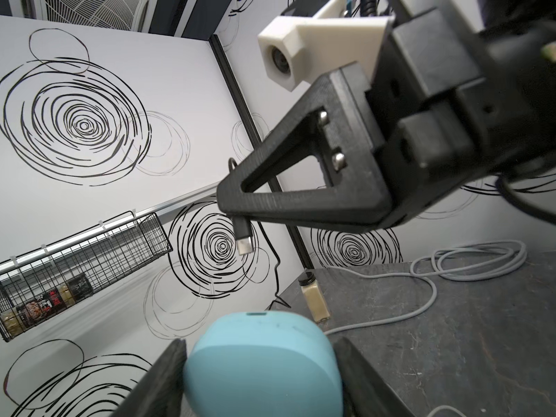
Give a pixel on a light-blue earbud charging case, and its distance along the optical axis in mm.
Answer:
(263, 369), 74 mm

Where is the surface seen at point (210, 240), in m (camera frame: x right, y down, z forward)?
(-0.224, 0.099, 0.740)

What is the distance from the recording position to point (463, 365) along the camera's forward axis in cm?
34.9

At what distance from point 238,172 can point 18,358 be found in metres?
0.651

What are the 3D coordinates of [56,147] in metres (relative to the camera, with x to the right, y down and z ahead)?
(-0.529, -0.136, 0.514)

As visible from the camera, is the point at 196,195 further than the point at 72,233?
Yes

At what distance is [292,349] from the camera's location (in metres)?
0.076

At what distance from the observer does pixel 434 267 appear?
1.893 feet

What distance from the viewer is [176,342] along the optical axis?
0.279 feet

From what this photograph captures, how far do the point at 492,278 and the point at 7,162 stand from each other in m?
1.010

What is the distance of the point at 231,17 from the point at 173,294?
950 mm

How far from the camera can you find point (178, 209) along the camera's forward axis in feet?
2.255

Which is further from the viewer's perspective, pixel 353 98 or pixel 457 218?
pixel 457 218

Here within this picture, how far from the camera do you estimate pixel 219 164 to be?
0.819 metres

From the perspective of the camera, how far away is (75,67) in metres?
0.572

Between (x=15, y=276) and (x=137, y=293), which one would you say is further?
(x=137, y=293)

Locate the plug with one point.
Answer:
[245, 242]

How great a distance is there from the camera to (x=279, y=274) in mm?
875

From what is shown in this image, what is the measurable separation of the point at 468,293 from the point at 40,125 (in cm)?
97.2
